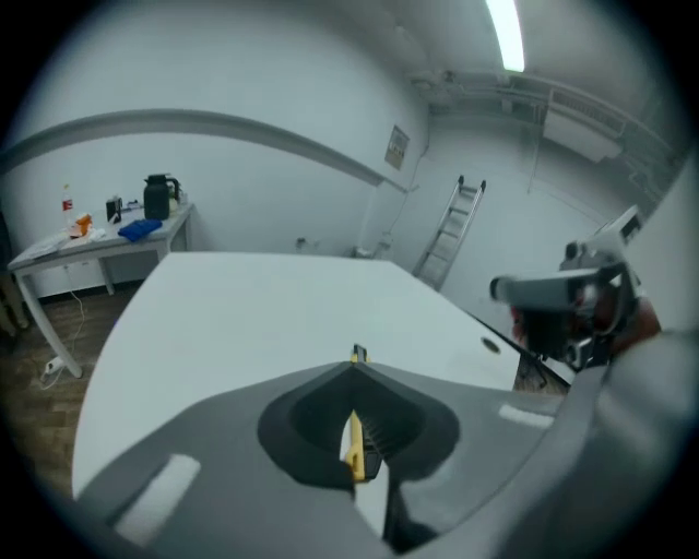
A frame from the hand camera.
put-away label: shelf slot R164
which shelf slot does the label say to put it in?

slot R164

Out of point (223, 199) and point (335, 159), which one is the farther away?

point (335, 159)

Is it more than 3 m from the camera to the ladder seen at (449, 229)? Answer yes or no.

No.

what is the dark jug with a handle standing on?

the small table on the left

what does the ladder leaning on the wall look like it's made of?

metal, probably aluminium

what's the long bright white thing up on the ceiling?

it's a ceiling light that's switched on.

